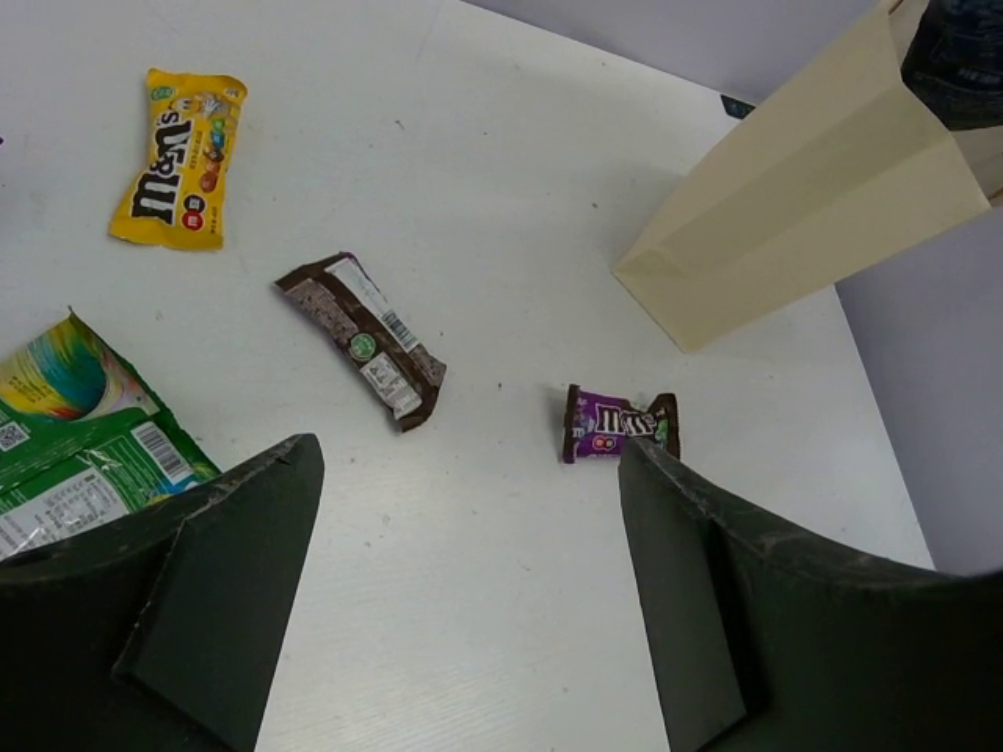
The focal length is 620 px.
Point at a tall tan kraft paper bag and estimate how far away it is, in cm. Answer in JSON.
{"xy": [840, 173], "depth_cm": 43.0}
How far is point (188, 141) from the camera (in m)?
0.390
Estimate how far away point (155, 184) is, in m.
0.381
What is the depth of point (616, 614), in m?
0.471
